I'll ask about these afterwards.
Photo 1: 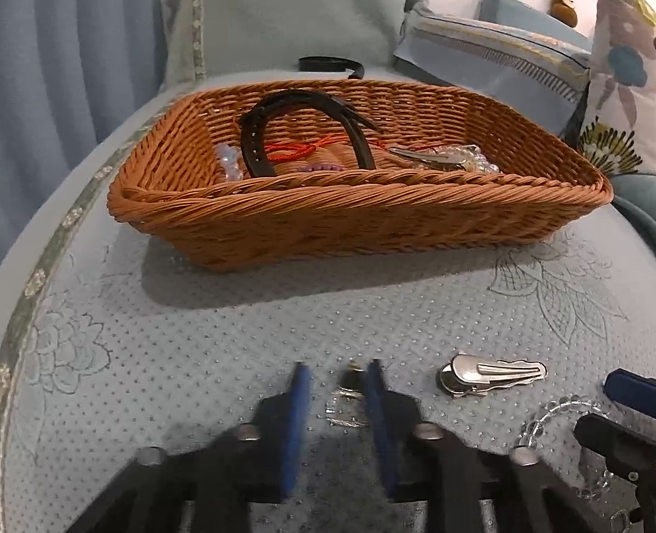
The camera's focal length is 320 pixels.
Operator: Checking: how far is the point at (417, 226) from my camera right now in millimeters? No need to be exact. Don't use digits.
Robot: one hundred forty-nine millimetres
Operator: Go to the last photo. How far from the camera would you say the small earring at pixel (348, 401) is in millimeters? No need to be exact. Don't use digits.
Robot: one hundred fifteen millimetres
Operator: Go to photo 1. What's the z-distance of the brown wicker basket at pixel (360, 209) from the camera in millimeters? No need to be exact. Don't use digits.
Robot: one hundred thirteen millimetres
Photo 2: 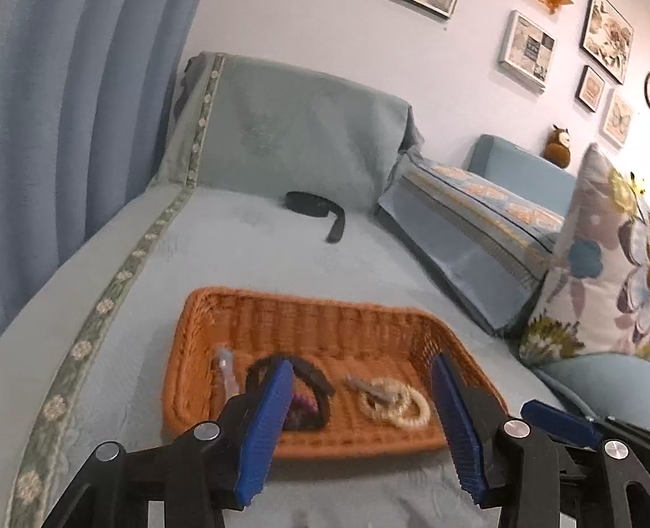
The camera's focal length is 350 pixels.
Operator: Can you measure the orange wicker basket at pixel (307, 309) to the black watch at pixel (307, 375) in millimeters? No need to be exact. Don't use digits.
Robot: one hundred thirty-four millimetres
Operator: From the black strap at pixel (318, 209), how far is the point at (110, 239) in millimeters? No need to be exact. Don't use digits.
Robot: six hundred eight millimetres
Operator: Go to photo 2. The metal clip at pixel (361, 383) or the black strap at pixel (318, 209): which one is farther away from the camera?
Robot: the black strap
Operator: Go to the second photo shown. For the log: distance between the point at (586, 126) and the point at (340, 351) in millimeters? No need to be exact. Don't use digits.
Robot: one thousand nine hundred forty-three millimetres
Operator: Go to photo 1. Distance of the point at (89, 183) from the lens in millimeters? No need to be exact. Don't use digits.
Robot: two hundred seventy-one millimetres
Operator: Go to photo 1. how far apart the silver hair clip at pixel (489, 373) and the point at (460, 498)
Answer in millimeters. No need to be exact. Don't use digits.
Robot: seventy-seven millimetres
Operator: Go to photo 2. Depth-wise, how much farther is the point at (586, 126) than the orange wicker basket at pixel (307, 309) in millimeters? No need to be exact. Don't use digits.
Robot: one thousand forty-four millimetres
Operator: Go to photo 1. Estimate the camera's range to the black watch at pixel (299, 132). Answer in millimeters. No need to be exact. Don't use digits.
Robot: two hundred fifty-four millimetres
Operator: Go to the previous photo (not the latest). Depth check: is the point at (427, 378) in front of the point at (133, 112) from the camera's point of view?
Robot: yes
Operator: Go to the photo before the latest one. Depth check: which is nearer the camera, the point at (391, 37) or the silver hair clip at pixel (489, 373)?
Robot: the silver hair clip at pixel (489, 373)
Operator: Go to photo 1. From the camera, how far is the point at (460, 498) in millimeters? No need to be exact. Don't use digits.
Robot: forty-nine millimetres
